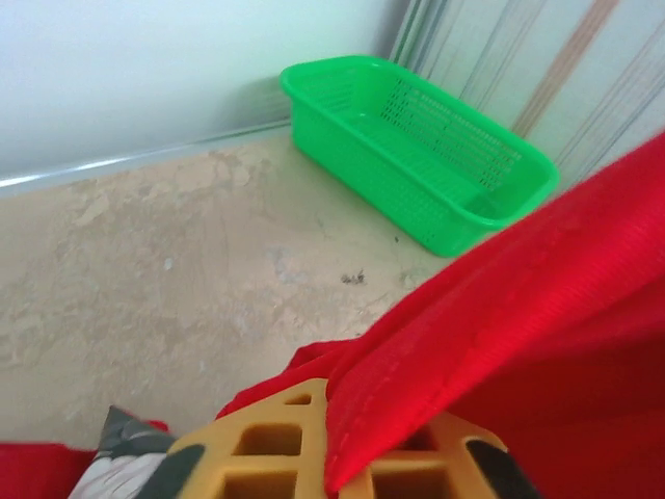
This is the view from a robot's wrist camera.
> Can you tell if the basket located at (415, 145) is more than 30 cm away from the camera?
Yes.
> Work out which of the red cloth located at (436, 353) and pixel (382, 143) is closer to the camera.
Going with the red cloth located at (436, 353).
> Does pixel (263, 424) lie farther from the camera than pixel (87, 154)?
No.
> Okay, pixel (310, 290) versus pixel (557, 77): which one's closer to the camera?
Pixel (310, 290) is closer to the camera.
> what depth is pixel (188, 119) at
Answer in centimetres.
It's 61.4 cm away.
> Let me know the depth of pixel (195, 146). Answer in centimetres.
About 55.6 cm.
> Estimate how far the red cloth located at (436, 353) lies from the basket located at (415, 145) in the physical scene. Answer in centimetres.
Best guess: 68.5 cm.
